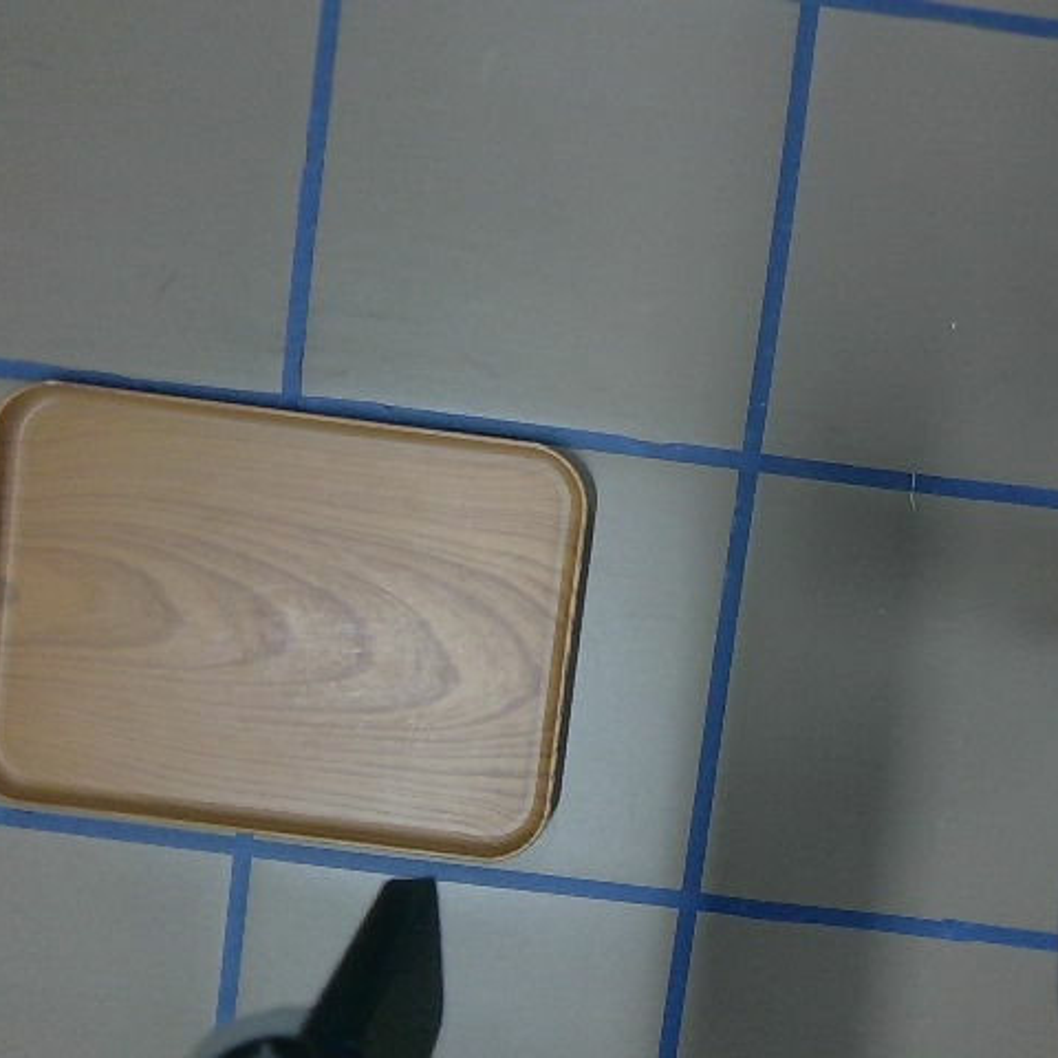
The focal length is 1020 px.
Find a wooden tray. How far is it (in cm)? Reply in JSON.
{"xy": [285, 622], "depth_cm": 53.8}
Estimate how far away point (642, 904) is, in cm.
55.4
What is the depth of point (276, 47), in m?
0.520
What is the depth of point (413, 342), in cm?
53.2
